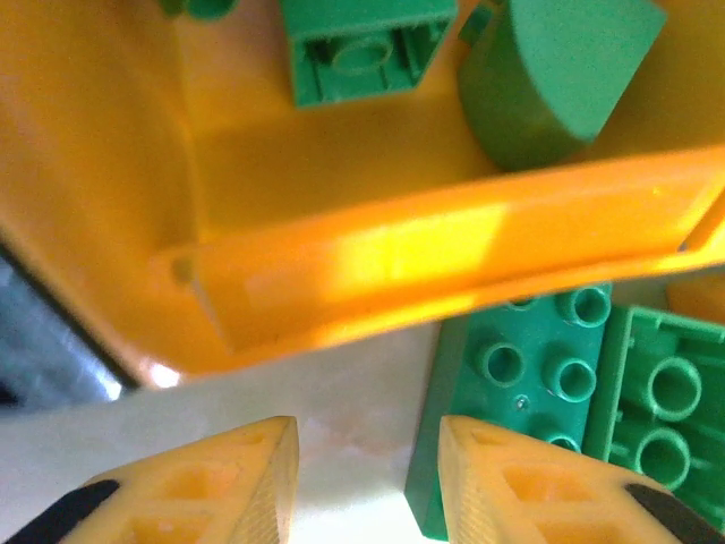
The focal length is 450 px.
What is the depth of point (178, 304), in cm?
6.1
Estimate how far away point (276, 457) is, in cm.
7.7
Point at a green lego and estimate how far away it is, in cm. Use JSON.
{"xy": [532, 374], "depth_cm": 9.5}
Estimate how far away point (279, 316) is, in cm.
7.1
